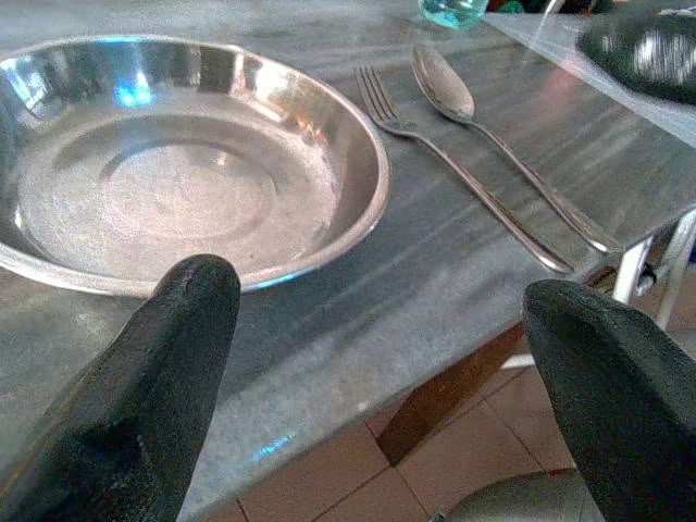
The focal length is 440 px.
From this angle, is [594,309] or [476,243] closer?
[594,309]

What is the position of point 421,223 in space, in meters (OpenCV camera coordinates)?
(0.034, -0.018, 0.212)

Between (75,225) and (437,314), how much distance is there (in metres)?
0.14

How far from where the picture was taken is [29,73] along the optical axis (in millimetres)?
174

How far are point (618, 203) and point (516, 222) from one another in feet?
0.29

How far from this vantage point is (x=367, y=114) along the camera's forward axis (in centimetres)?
26.7

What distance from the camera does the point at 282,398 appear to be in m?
0.14

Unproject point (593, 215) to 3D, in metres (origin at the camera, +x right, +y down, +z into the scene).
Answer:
(0.140, -0.026, 0.254)

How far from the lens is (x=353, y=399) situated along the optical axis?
0.15m

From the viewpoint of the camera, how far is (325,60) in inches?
12.07

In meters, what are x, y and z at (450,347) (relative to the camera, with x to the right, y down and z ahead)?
(0.038, 0.033, 0.169)

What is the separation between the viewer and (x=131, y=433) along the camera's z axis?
57 mm

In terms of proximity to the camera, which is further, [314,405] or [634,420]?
[314,405]

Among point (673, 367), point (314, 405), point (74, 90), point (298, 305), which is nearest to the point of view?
point (673, 367)

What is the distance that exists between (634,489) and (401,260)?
133 millimetres

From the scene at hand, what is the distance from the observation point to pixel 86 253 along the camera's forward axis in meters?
0.15

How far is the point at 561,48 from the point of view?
474 mm

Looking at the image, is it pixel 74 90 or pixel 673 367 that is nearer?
pixel 673 367

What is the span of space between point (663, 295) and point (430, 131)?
2.907 feet

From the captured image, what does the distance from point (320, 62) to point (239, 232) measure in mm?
176

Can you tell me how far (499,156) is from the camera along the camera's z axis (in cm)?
27.5

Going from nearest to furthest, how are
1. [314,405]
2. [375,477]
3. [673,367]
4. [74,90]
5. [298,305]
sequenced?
[673,367] < [314,405] < [298,305] < [74,90] < [375,477]

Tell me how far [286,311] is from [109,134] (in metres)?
0.12
